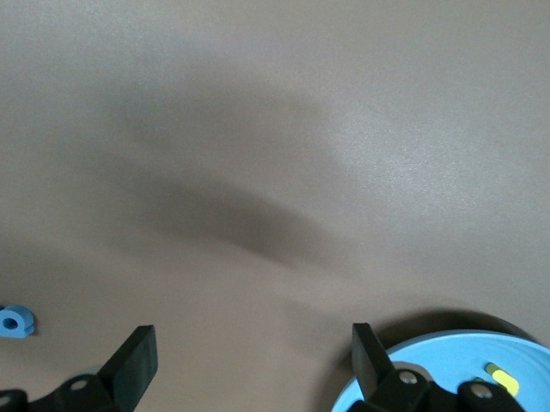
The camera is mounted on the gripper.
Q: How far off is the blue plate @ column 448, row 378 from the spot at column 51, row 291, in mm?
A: 305 millimeters
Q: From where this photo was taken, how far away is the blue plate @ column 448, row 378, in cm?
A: 24.2 centimeters
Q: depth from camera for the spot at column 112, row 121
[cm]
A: 22.0 centimeters
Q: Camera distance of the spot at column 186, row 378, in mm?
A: 263 millimeters
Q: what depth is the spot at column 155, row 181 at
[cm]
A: 22.8 centimeters
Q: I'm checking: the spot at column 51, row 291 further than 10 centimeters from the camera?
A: yes
